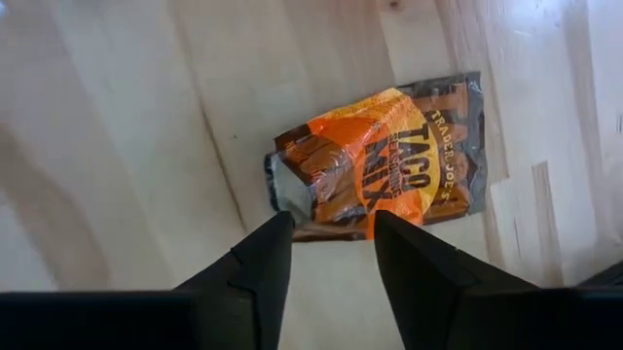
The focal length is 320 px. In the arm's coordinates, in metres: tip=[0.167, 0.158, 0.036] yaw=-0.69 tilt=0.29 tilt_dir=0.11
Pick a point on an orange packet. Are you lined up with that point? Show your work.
Orange packet: pixel (384, 166)
Where the gripper would land: (328, 214)
Gap right in the picture ≈ 0.033 m
Gap up in the picture ≈ 0.015 m
Picture right, in the arm's axes = (cos(yaw), sin(yaw)) = (cos(-0.69), sin(-0.69)) = (0.771, -0.637)
Picture up, in the arm's axes = (-sin(yaw), cos(yaw)) = (0.637, 0.771)
Move = gap right · picture right + gap up · picture up = 0.033 · (0.771, -0.637) + 0.015 · (0.637, 0.771) = (0.035, -0.009) m
Goal = tip + move = (0.167, 0.158) + (0.035, -0.009) = (0.202, 0.149) m
Length of the move = √(0.035² + (-0.009)²) = 0.036 m
Lined up (within 0.02 m)? 0.036 ≥ 0.02, so no
